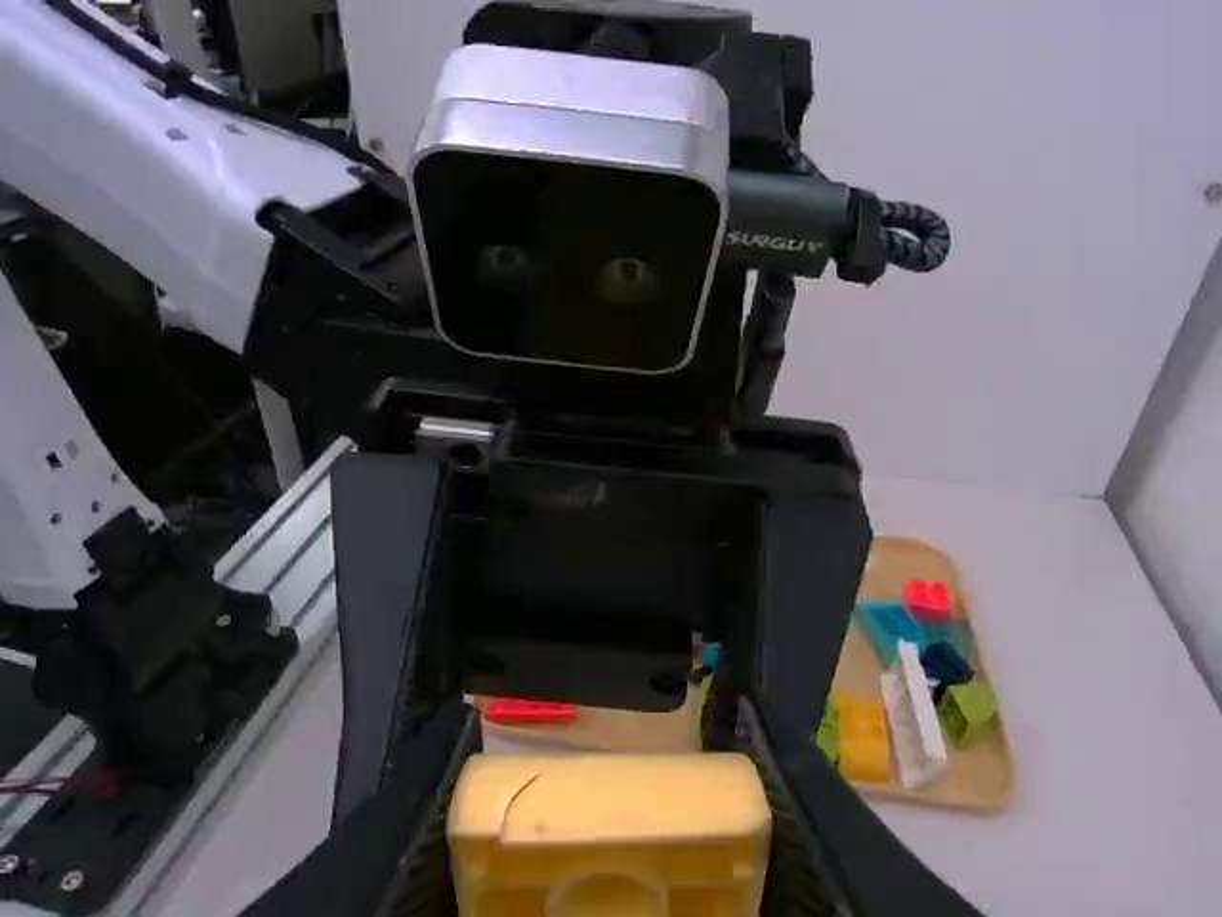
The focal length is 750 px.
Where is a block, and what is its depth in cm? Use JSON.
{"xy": [613, 820], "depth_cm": 7.1}
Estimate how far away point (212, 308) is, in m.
0.225
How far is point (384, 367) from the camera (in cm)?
21.3
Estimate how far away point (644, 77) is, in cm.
9.9
